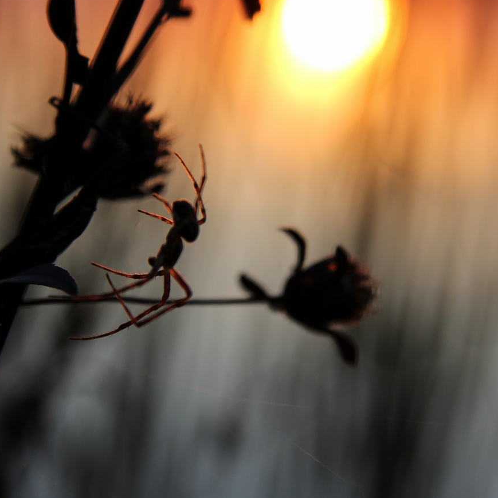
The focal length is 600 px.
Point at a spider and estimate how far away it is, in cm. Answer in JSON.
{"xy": [164, 257], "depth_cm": 6.9}
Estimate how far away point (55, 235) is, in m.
0.060
